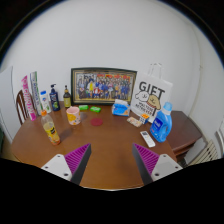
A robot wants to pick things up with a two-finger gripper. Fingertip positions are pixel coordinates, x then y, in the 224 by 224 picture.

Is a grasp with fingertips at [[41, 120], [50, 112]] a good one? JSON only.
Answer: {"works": true}

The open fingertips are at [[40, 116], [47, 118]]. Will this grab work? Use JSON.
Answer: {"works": true}

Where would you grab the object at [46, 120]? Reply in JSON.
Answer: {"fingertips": [[40, 118], [50, 113]]}

